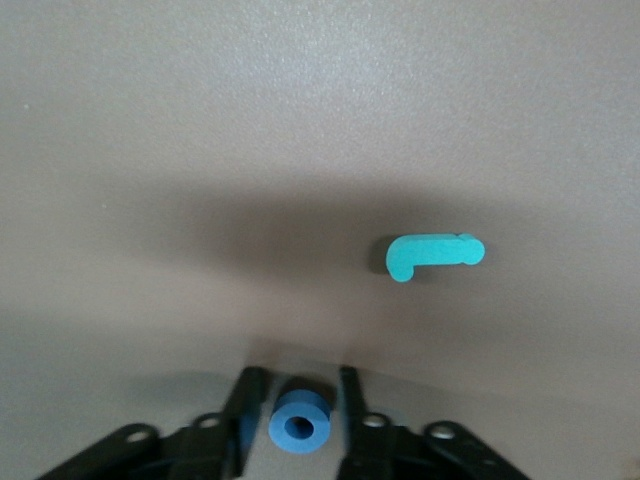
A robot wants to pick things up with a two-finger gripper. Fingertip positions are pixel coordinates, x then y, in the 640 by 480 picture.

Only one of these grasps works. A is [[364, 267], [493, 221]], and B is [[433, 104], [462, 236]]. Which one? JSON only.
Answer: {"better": "A", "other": "finger_hits_object"}

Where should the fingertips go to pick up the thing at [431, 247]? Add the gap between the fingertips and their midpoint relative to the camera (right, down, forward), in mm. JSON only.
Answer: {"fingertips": [[420, 200], [438, 294]], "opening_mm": 36, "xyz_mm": [39, 2, 140]}

